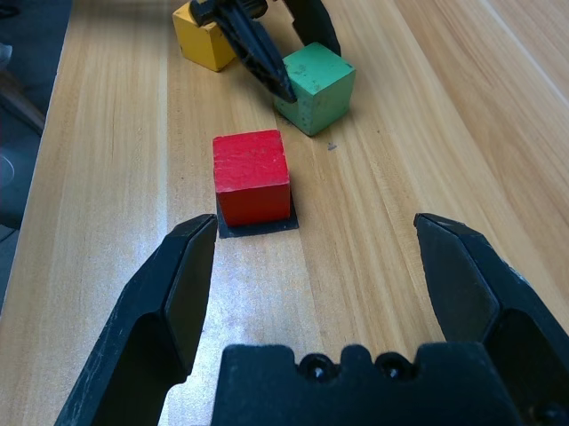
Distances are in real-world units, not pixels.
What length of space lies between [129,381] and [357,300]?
137 mm

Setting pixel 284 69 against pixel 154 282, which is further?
pixel 284 69

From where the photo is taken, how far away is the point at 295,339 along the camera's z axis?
0.177 metres

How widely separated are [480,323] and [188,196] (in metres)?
0.179

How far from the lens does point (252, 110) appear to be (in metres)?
0.258

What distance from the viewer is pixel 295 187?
224mm

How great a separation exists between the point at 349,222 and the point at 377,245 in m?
0.021

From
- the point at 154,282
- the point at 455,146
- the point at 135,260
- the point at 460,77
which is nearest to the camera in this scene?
the point at 154,282

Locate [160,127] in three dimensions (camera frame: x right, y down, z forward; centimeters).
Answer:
(-8.6, -6.2, 25.1)

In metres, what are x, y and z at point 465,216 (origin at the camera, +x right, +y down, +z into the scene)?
(0.113, 0.002, 0.212)

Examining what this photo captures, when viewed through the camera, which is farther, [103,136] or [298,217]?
[103,136]

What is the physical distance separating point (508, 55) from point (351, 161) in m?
0.183

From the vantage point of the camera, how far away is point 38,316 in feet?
0.607

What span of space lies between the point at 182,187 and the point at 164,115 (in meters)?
0.068

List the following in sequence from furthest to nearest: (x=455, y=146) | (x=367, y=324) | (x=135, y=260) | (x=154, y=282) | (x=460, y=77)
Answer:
(x=460, y=77)
(x=455, y=146)
(x=135, y=260)
(x=367, y=324)
(x=154, y=282)

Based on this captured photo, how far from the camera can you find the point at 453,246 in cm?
9.7

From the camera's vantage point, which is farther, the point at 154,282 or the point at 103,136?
the point at 103,136

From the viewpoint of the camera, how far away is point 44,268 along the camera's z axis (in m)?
0.199

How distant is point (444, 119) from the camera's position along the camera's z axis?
0.827 feet

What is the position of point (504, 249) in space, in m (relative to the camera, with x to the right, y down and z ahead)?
(0.130, 0.021, 0.201)

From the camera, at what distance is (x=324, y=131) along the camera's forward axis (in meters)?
0.247

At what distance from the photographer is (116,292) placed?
191 millimetres

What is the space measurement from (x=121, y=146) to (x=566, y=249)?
0.946ft
